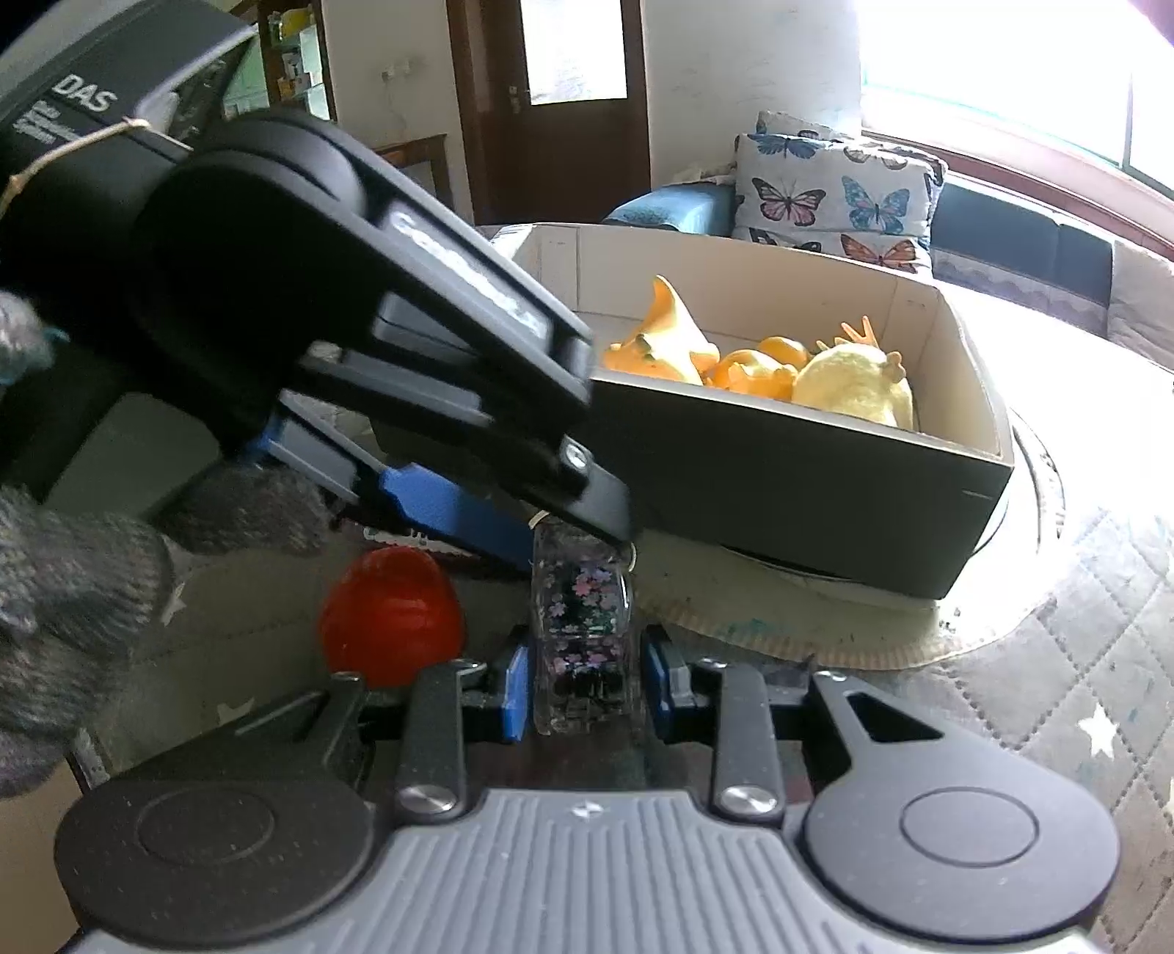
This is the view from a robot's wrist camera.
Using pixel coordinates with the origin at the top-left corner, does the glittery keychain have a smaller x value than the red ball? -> No.
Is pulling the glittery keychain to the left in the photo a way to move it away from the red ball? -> No.
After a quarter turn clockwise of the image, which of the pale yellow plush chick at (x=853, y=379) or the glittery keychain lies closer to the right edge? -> The pale yellow plush chick.
